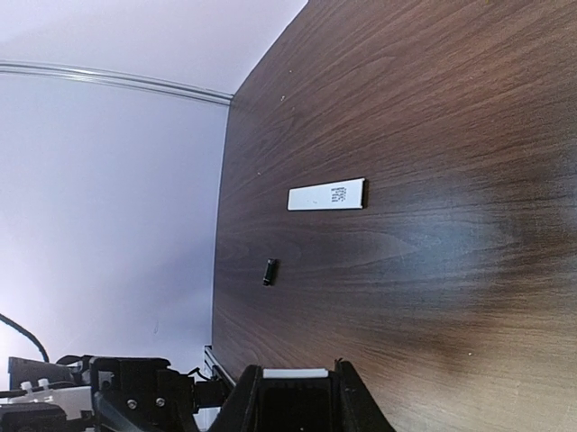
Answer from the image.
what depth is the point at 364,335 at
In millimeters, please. Looks like 262 mm.
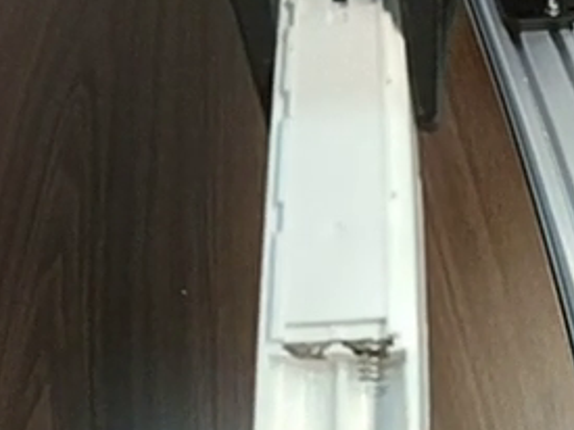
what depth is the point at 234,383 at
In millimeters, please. Looks like 343 mm.
